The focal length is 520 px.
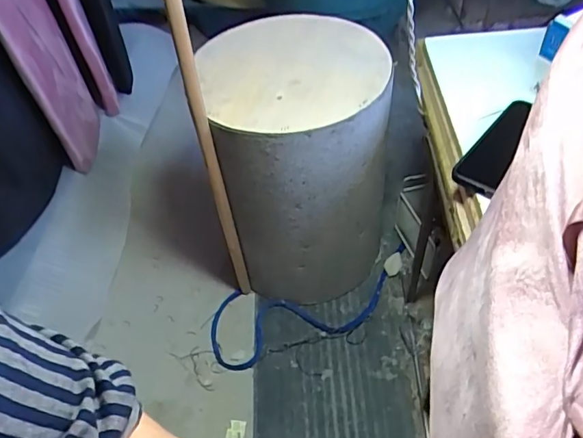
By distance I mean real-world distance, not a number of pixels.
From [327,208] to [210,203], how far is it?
13.91 inches

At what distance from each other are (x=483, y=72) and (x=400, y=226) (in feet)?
1.112

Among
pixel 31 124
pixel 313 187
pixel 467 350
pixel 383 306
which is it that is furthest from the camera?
pixel 383 306

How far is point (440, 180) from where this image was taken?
0.647 m

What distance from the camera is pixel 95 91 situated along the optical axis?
0.906m

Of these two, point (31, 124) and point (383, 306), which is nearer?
point (31, 124)

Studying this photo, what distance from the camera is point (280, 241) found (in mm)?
823

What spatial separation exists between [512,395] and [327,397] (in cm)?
69.3

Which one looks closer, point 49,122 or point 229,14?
point 49,122

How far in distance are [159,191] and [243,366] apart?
1.328 feet

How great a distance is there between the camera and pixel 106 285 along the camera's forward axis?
962mm

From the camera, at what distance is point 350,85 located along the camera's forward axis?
2.115ft

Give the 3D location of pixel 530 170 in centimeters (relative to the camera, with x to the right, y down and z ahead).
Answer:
(11.0, -2.2, 23.7)

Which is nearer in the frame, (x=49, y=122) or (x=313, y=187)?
(x=313, y=187)

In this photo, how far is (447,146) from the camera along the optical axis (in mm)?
636

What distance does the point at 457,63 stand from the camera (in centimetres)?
77.2

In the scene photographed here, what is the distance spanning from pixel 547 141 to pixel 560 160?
0.012m

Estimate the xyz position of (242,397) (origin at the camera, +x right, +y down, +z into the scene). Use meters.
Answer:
(-0.084, 0.306, 0.879)

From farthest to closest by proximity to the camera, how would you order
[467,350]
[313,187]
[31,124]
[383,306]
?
[383,306] > [31,124] > [313,187] > [467,350]

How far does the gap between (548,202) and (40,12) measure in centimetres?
74.4

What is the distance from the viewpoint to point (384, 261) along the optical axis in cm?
101.2

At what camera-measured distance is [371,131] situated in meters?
0.686

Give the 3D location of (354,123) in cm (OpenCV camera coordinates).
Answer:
(8.0, -12.2, 65.8)
